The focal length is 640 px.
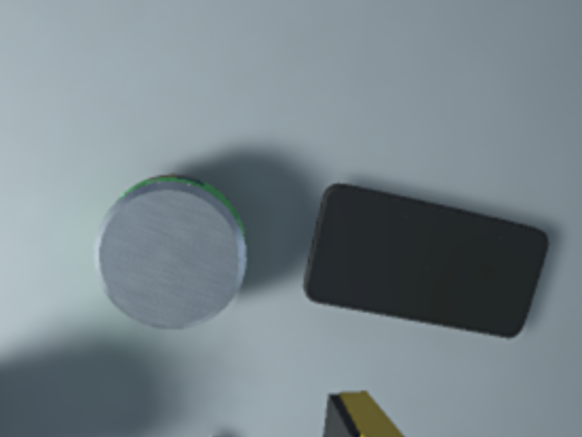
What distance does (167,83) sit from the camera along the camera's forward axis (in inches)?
14.01

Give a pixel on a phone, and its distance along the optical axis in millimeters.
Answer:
[422,262], 383 millimeters

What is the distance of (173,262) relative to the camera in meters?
0.342

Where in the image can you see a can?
[171, 252]

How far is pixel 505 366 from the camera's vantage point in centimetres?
41.3

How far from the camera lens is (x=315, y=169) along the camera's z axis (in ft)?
1.227

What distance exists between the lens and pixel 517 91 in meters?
0.375

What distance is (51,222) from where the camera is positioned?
36.6 cm
